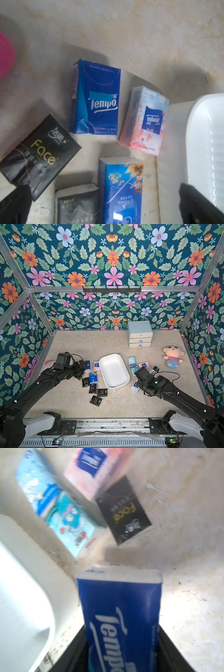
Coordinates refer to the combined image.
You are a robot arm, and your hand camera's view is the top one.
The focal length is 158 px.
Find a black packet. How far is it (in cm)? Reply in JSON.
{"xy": [77, 218], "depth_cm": 16.0}
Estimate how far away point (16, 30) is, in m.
0.16
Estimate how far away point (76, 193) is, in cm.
16.5
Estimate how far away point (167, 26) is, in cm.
26.1
